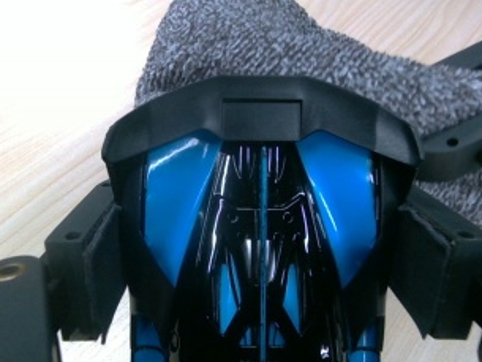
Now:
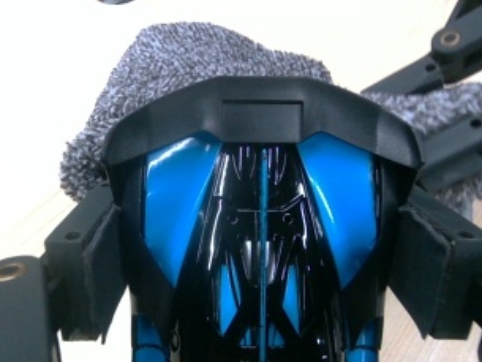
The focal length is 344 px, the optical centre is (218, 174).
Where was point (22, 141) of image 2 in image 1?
[40, 118]
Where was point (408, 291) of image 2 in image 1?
on the gripper
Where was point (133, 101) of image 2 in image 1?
[169, 61]
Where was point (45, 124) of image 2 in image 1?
[62, 103]
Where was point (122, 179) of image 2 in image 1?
on the gripper
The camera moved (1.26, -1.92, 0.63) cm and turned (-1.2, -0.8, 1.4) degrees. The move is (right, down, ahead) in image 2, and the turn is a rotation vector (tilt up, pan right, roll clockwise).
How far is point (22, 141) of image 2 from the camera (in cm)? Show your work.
Match in image 1: (40, 118)
Lens distortion: small
Corrected for the turn = (40, 118) rotated by (1.2, 0.8, -1.4) degrees = (44, 115)
Parallax in y = 115 - 141 = -26 px
Pixels from centre = 115 - 174 = -59 px
Depth = (focal length * move down - pixels from centre * move ahead) / parallax = (344 * (-1.92) - (-59) * 0.63) / (-26) = (-660.48 - (-37.17)) / (-26) = -623.31 / (-26) = 24.0 cm
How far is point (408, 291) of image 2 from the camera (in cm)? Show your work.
Match in image 1: it moves with the camera, so can't triangulate
Estimated depth: about 7.3 cm
